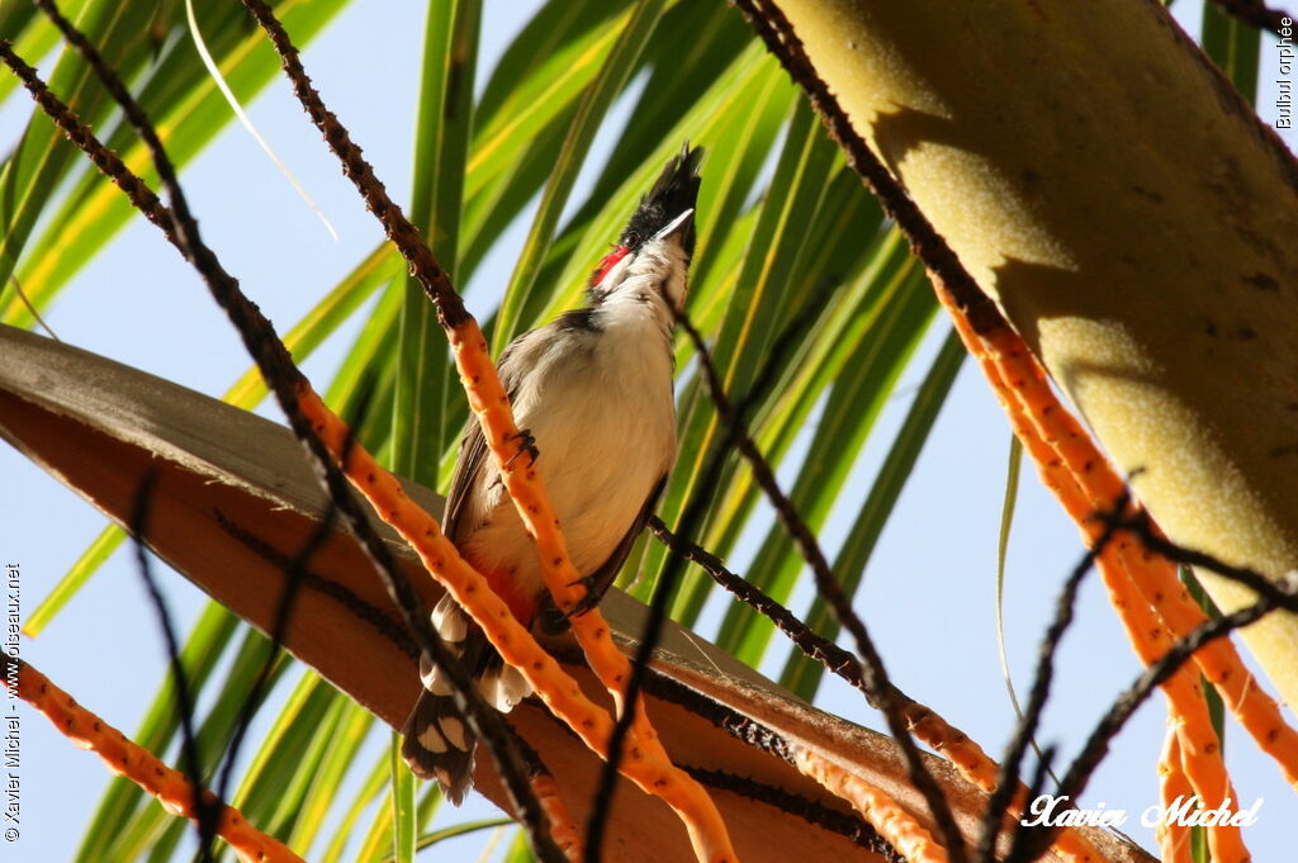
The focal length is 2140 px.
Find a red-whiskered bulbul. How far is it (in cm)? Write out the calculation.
Position in the image: (583, 454)
Edge pixels: (427, 776), (697, 153)
Size in the image = sqrt((697 - 427)**2 + (776 - 153)**2) = 679 px
Real size ~ 17.0 cm
Depth = focal length * real size / size in the image = 2140 * 17.0 / 679 = 53.6 cm
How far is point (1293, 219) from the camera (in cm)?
29.3
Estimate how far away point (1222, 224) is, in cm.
29.0
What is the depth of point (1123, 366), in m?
0.29
